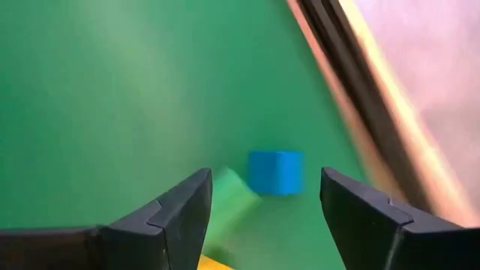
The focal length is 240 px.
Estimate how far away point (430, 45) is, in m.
0.20
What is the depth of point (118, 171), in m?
0.18
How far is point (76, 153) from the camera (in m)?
0.18
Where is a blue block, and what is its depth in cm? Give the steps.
Pixel: (275, 167)
Endpoints: (248, 173), (303, 173)
Span in pixels = 303 - 248 = 55 px
True span ≈ 4.2 cm
Depth = focal length · true span / span in pixels = 240 · 4.2 / 55 = 18.3 cm
